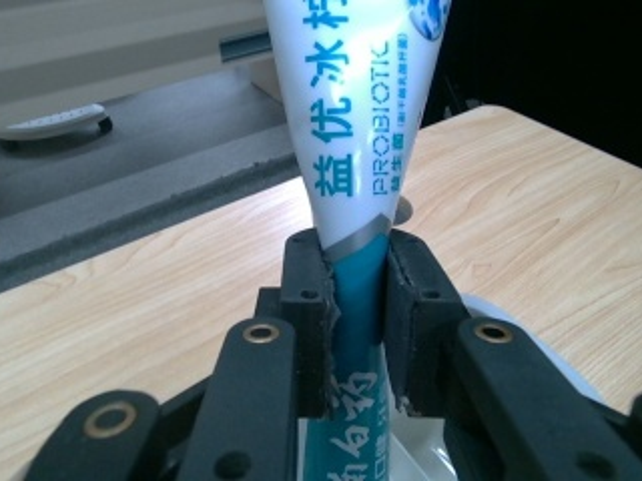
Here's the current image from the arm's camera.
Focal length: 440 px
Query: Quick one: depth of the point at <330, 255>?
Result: 9 cm
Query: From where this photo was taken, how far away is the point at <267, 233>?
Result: 37 cm
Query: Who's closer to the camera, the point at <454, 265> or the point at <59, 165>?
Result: The point at <454, 265>
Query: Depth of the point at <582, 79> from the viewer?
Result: 104 cm
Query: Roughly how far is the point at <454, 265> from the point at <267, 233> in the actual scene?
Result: 15 cm
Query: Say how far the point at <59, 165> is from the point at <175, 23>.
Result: 71 cm
